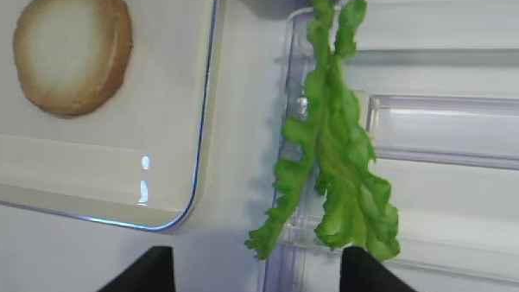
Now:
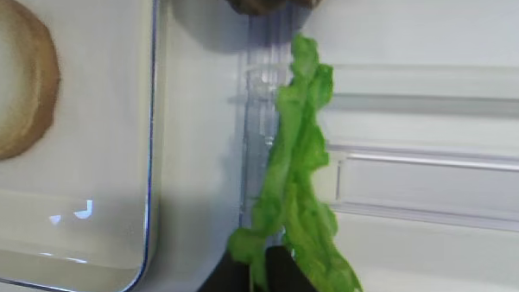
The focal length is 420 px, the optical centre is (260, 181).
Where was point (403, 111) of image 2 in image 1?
[434, 64]
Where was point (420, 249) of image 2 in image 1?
[448, 191]
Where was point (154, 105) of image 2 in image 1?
[210, 65]
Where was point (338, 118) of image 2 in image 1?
[373, 72]
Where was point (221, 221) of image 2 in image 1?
[264, 168]
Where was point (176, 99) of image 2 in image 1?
[229, 61]
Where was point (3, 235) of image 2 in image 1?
[75, 183]
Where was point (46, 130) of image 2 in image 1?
[117, 90]
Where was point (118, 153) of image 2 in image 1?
[177, 109]
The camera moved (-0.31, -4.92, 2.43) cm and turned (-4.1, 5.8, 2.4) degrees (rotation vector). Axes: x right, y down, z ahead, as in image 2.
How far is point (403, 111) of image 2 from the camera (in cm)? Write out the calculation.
Same point in image 1: (434, 64)
Lens distortion: small
Corrected for the turn = (434, 64) rotated by (4.1, -5.8, -2.4) degrees = (384, 29)
Disparity in y = 29 - 111 = -82 px
Pixels from centre = 29 - 181 = -152 px
Depth = (focal length * move down - pixels from centre * move ahead) / disparity = (420 * (-4.92) - (-152) * 2.43) / (-82) = (-2066.4 - (-369.36)) / (-82) = -1697.04 / (-82) = 20.7 cm
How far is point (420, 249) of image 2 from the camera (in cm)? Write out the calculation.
Same point in image 1: (448, 191)
Lens distortion: small
Corrected for the turn = (448, 191) rotated by (4.1, -5.8, -2.4) degrees = (399, 154)
Disparity in y = 154 - 249 = -95 px
Pixels from centre = 154 - 181 = -27 px
Depth = (focal length * move down - pixels from centre * move ahead) / disparity = (420 * (-4.92) - (-27) * 2.43) / (-95) = (-2066.4 - (-65.61)) / (-95) = -2000.79 / (-95) = 21.1 cm
